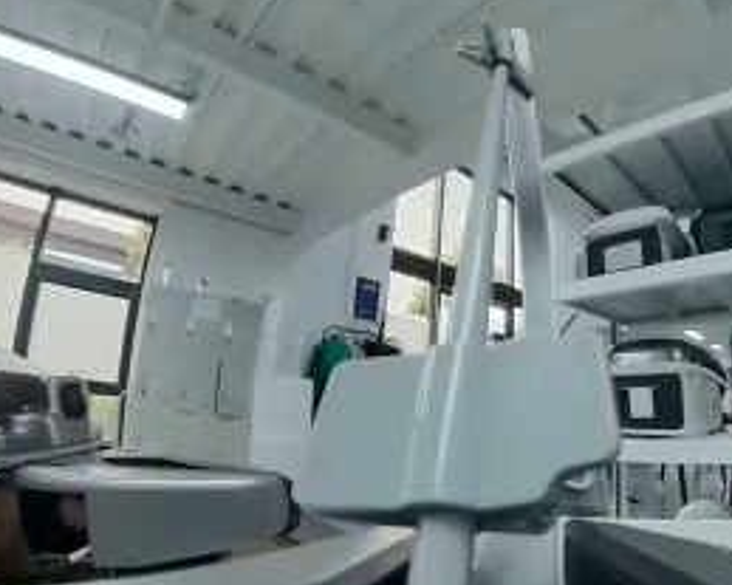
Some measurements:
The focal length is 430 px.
What is the depth separation between the spot at <558, 91> and the spot at <247, 292>, the farther of the two, in metres? Format: JSON
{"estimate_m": 1.92}

Camera-to-spot at <306, 187> range, in metres? Format: JSON
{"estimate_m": 3.64}

Is the spot at <168, 326> more than 7.2 meters from where the picture was taken? Format: JSON
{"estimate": false}

